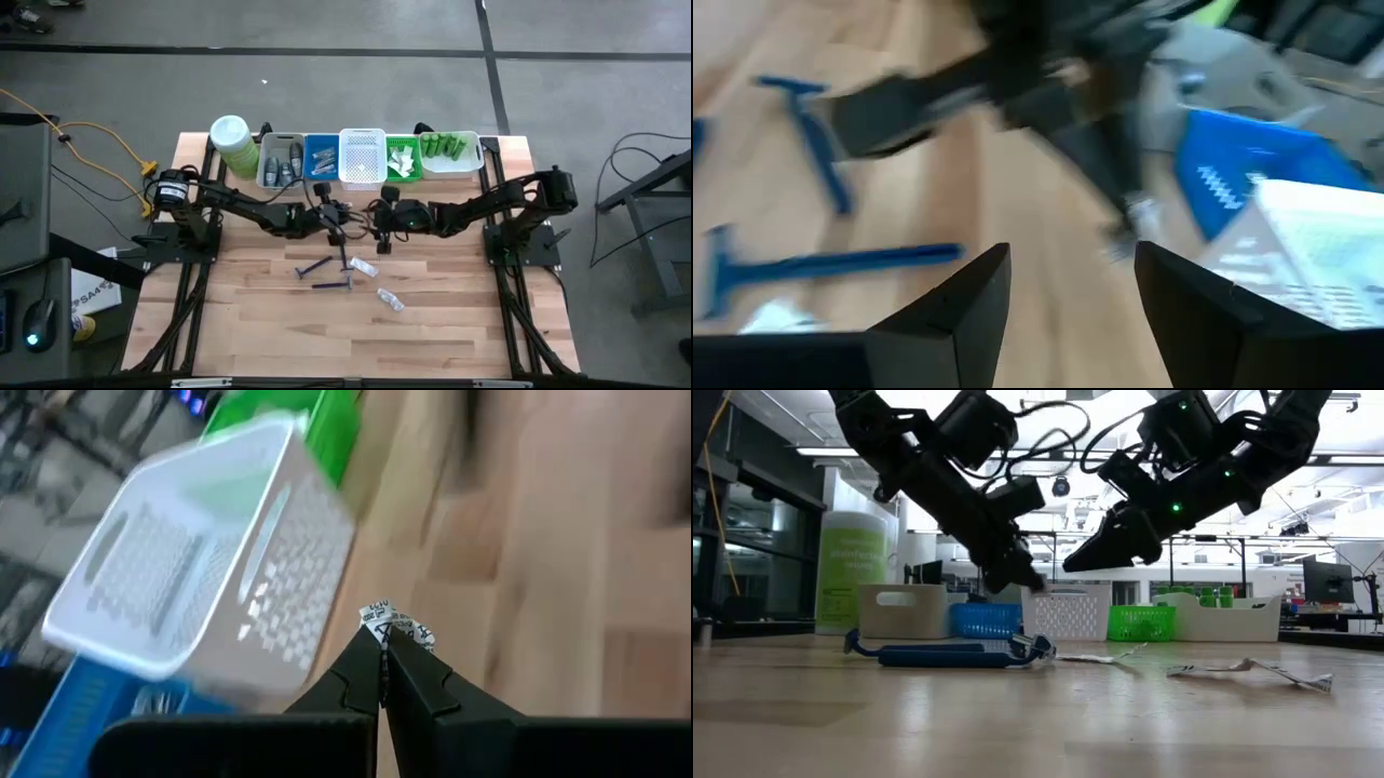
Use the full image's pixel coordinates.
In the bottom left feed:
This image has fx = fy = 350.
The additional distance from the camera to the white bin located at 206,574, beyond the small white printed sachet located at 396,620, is 0.21 meters.
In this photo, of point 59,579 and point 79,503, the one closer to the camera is point 59,579.
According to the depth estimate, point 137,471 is 0.29 meters from the camera.
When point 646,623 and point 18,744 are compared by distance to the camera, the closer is point 646,623.
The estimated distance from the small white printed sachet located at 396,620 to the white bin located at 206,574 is 0.26 meters.
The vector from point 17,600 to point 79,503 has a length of 1.45 meters.
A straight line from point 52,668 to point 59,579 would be 0.64 meters long.
